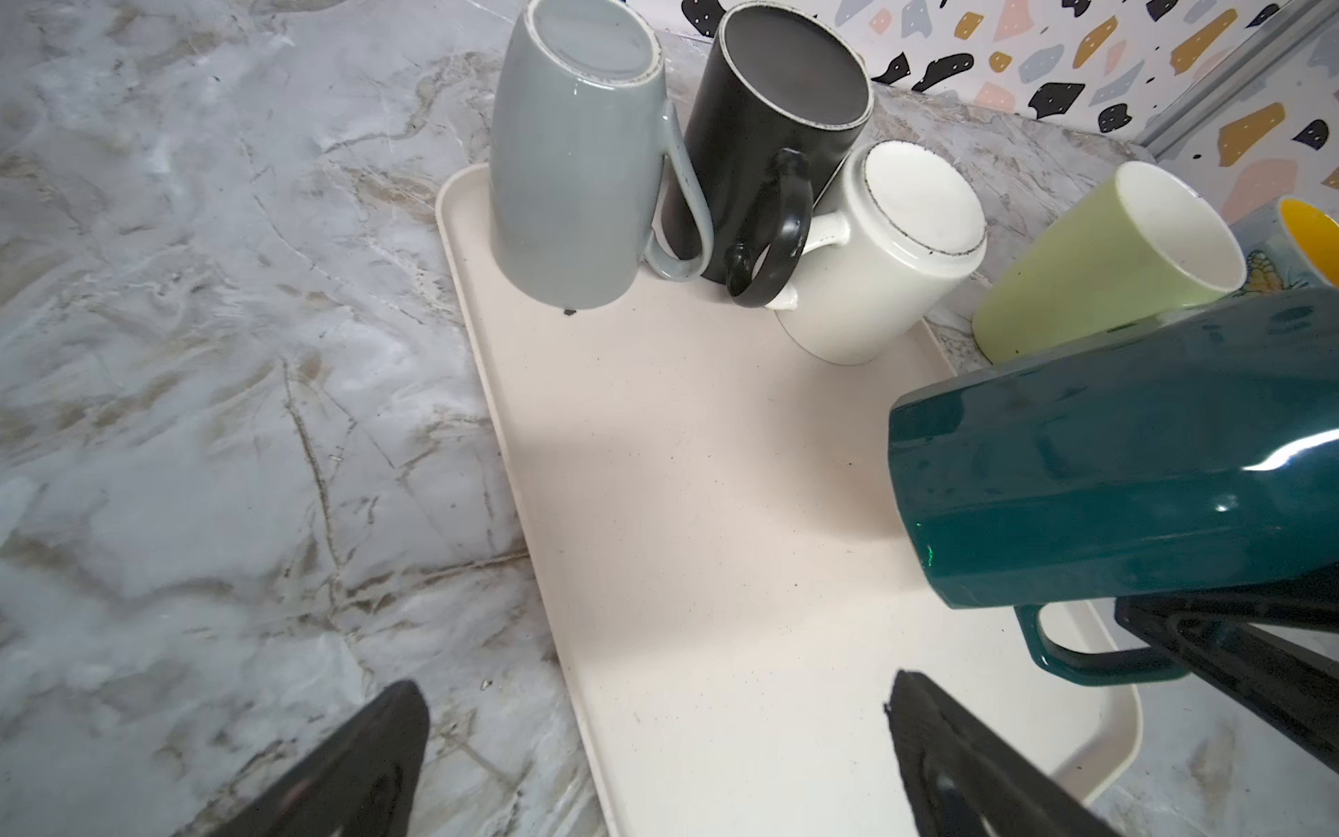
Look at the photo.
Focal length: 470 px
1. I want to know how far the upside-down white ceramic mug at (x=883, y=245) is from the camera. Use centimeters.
21.2 centimeters
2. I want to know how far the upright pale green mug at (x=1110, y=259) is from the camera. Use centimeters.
24.3 centimeters
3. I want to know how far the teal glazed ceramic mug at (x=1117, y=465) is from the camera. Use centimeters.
13.0 centimeters
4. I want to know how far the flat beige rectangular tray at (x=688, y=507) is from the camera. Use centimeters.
22.3 centimeters
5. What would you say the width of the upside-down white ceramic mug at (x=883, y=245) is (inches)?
2.9 inches
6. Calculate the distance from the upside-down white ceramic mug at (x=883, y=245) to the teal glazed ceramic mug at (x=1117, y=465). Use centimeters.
12.3 centimeters
